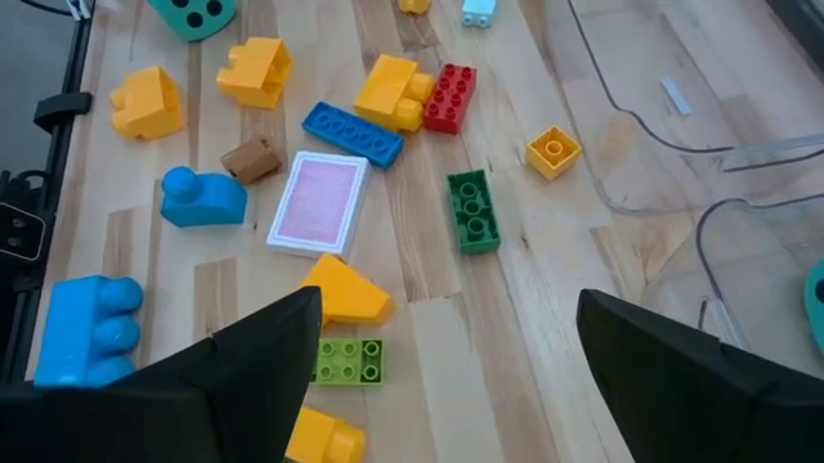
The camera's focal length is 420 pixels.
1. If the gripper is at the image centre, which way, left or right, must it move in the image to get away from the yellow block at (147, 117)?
right
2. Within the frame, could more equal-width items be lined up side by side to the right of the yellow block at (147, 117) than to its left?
yes
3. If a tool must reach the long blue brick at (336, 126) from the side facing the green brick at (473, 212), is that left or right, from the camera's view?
right
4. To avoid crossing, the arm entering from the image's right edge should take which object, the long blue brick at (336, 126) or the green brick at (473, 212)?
the green brick
